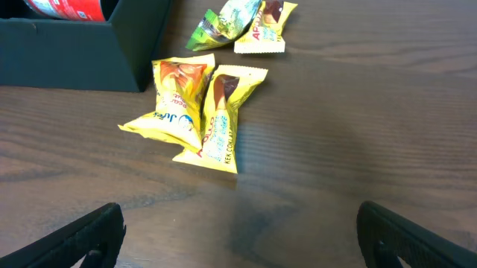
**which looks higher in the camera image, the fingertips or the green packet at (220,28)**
In the camera image, the green packet at (220,28) appears higher than the fingertips.

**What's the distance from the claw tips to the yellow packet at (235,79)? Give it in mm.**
152 mm from the fingertips.

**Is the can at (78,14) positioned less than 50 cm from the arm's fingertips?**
yes

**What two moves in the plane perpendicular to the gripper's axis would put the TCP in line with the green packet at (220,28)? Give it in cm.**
The gripper should go 1.8 cm left and 6.6 cm up.

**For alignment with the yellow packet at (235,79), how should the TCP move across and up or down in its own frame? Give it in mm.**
Move 1 mm left and 24 mm up.

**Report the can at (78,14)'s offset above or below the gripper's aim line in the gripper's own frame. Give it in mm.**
The up/down offset of the can at (78,14) from the tool axis, in the end effector's frame, is 78 mm up.

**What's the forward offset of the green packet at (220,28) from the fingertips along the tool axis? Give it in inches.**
About 8.2 in along the axis.

